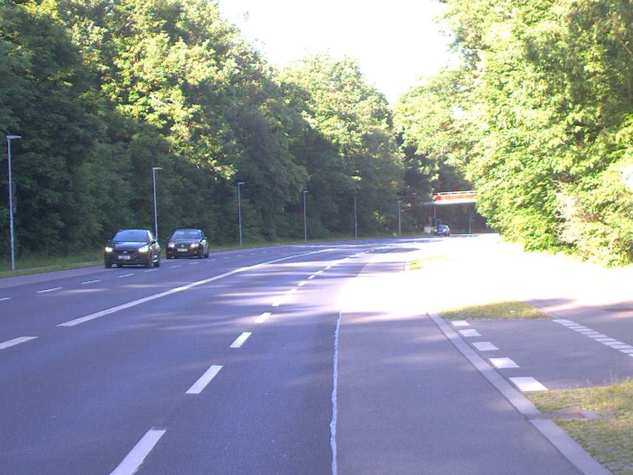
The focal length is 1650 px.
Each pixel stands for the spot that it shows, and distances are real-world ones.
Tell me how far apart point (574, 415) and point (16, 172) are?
6250 cm

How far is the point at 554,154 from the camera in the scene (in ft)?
182

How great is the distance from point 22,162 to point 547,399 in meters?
61.6

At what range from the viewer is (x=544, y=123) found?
176ft

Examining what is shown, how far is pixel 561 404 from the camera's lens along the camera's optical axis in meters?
14.6

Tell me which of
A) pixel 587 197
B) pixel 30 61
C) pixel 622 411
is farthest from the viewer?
pixel 30 61

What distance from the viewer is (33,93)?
235 feet

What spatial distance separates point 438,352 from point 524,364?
6.64ft

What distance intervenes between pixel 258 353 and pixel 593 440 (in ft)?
27.2

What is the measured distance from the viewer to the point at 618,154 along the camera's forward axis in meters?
51.0

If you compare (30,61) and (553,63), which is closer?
(553,63)

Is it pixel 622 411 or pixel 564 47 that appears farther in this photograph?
pixel 564 47

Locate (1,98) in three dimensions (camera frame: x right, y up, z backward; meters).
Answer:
(-13.68, 6.01, -71.98)

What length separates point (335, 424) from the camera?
41.9 ft

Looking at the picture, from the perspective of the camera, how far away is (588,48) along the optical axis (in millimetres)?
54277

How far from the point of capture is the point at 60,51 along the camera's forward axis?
242 feet

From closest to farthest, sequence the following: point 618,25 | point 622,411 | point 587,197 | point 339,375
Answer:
point 622,411, point 339,375, point 618,25, point 587,197

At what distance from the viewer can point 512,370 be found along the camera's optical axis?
18.2 metres

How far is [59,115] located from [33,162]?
2.54 m

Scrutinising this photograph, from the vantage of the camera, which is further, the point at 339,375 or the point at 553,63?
the point at 553,63

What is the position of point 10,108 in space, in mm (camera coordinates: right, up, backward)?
(-12854, 5373, -69508)

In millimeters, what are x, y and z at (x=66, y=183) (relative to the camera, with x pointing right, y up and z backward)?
(-11570, 2454, -76559)

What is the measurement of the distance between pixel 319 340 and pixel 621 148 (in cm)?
3011
